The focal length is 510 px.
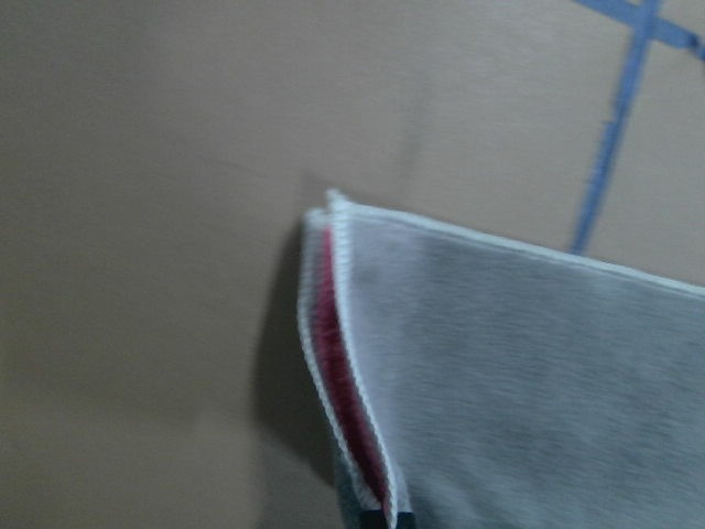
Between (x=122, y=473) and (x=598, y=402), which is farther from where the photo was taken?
(x=598, y=402)

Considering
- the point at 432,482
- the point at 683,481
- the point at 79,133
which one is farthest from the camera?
the point at 683,481

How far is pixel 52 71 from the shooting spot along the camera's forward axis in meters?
0.17

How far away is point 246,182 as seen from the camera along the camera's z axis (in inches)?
7.34

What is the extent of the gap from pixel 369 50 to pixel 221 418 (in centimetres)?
14.7

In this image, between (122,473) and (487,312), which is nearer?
(122,473)

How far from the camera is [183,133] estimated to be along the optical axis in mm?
182

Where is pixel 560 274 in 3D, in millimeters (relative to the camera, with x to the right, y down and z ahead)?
(86, 3, 212)

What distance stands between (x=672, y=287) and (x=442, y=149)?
11.9 centimetres

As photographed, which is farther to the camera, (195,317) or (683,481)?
(683,481)

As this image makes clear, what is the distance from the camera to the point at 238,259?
0.19 meters

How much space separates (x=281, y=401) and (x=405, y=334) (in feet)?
0.18

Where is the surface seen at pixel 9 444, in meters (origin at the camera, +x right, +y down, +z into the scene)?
(-0.116, 0.060, 0.172)

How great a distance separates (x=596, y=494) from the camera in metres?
0.22

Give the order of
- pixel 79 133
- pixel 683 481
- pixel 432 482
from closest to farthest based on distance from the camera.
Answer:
pixel 79 133
pixel 432 482
pixel 683 481

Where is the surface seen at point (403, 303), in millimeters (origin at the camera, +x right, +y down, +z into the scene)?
(20, 14, 200)

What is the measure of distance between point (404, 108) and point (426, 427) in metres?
0.12

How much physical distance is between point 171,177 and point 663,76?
209 millimetres

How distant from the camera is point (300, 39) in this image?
19.0cm

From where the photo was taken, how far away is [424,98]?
0.654 feet

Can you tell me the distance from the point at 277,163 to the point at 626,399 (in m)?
0.17

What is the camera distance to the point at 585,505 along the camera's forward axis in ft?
0.71

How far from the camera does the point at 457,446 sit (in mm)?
203
